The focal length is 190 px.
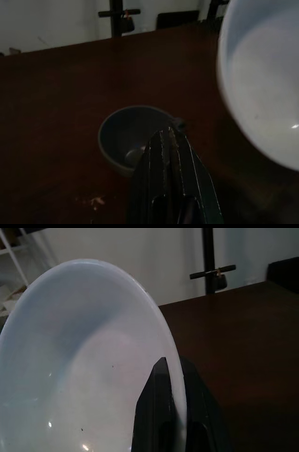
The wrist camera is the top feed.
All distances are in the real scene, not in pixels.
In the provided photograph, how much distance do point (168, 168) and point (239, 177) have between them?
211 mm

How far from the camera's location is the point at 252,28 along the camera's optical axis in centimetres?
14.4

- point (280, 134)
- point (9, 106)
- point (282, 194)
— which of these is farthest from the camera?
point (9, 106)

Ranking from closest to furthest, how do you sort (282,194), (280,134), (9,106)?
(280,134)
(282,194)
(9,106)

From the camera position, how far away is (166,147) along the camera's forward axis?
0.091 meters

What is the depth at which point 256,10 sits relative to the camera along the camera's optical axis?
135 mm

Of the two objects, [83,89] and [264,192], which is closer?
[264,192]

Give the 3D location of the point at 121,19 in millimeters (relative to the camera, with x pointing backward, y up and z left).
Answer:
(-1016, 490, 159)

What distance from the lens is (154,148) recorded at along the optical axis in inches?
3.30

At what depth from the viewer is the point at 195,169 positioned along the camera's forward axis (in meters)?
0.074

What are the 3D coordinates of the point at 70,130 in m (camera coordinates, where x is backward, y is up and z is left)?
(-0.284, -0.029, 0.121)

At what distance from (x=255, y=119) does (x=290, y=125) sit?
0.107 feet

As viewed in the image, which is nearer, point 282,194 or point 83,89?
point 282,194

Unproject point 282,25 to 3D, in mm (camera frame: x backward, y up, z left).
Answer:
(-145, 65, -100)

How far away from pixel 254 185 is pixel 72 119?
0.902ft

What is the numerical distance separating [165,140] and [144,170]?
0.026 meters

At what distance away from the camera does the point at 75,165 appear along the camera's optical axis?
0.242 metres

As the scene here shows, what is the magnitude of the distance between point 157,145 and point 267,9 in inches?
5.15

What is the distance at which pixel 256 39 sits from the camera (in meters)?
0.148

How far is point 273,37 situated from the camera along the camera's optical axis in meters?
0.146

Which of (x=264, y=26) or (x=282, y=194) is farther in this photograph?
(x=282, y=194)

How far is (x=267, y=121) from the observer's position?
145mm

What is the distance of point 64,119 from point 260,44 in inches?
10.95
